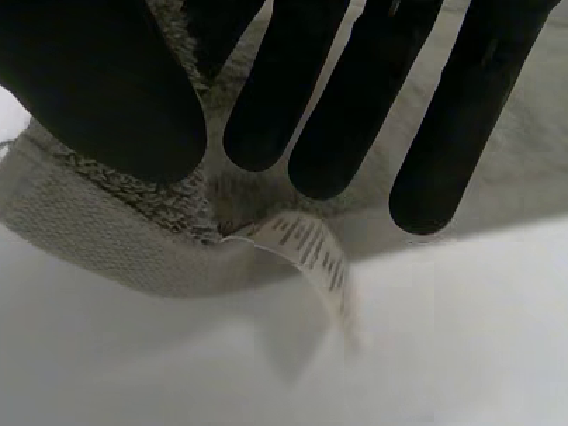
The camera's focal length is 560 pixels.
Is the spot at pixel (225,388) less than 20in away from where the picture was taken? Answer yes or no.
yes
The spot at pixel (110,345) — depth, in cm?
17.0
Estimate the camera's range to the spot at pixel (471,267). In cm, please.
23.4
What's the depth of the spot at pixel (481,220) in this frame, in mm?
245
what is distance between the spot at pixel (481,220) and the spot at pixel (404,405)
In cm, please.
9.0
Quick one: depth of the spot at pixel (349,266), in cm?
20.7
